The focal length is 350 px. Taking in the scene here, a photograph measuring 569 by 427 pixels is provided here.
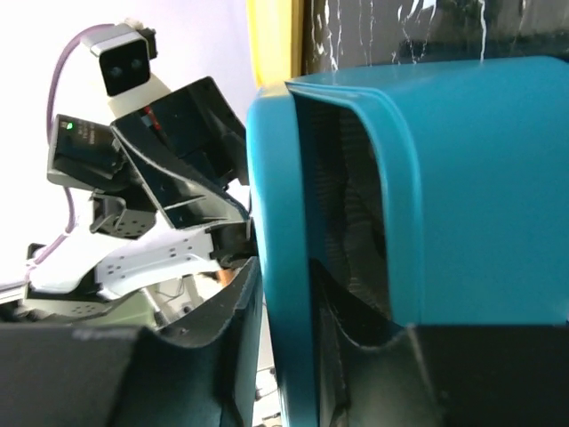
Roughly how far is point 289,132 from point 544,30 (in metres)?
0.08

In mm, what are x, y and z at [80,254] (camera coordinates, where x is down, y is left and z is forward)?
(49, 269, 448)

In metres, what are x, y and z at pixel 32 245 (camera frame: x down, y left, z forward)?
(0.043, 0.382, 0.515)

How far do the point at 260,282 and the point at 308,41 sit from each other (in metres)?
0.26

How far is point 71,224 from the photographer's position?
1.438 ft

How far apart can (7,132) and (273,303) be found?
831 millimetres

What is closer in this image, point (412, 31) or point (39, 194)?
point (412, 31)

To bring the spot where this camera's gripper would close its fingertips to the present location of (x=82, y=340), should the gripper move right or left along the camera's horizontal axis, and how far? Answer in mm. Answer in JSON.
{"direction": "left", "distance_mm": 18}

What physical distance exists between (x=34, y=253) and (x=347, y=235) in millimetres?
501

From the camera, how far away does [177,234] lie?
0.59 meters

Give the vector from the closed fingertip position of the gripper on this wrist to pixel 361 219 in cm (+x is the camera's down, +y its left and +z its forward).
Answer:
(-1.8, -4.5, 5.5)

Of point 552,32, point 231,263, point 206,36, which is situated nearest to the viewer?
point 552,32

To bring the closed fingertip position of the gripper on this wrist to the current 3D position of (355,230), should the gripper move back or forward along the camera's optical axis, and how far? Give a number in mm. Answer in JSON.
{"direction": "forward", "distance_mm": 63}

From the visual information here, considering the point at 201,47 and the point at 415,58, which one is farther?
the point at 201,47

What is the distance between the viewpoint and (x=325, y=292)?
0.330 feet

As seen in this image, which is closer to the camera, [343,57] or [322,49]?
[343,57]

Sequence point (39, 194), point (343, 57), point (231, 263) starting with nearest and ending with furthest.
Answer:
point (343, 57) < point (231, 263) < point (39, 194)

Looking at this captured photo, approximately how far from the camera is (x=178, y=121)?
29.5 centimetres

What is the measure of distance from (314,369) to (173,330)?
0.05m

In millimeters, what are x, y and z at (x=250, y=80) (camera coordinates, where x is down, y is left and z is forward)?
(-292, 81, 741)

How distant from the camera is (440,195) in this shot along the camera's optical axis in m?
0.08

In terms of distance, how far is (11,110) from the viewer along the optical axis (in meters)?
0.67

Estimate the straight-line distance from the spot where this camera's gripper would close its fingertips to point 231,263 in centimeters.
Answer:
44.7

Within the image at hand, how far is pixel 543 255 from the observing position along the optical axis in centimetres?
8.7

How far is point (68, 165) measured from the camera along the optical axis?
0.32 m

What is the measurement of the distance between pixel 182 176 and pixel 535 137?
0.22 metres

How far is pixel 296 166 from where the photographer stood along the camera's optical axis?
0.10 meters
